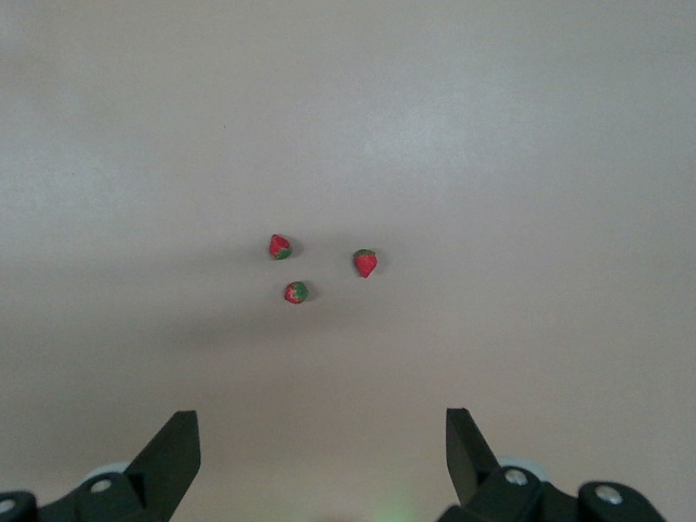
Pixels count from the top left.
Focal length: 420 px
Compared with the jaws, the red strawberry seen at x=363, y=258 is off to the right.
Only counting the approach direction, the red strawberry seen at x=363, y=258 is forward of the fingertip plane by 43.1 cm.
